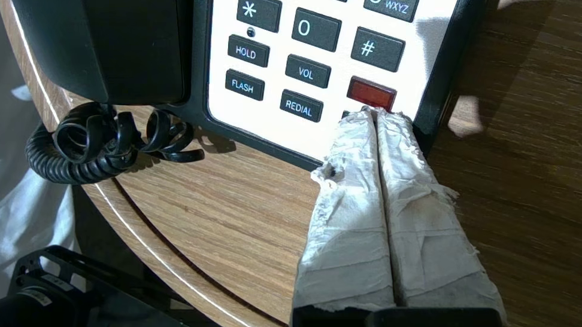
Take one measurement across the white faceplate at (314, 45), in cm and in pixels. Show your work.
True size ≈ 7.6 cm
Opposite edges: (211, 45), (439, 45)
Apparent size = 439 - 211 = 228 px
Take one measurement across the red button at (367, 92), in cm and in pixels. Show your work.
True size ≈ 1.5 cm
Opposite edges: (349, 86), (393, 102)
Apparent size = √((393 - 349)² + (102 - 86)²) = 47 px
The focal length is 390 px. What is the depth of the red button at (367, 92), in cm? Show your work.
Distance from the camera = focal length · true size / apparent size = 390 · 1.5 / 47 = 12.4 cm
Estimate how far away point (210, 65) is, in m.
0.14
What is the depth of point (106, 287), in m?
0.43
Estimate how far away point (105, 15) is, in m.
0.12
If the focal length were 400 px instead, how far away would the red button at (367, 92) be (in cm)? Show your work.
Distance from the camera = focal length · true size / apparent size = 400 · 1.5 / 47 = 12.8 cm
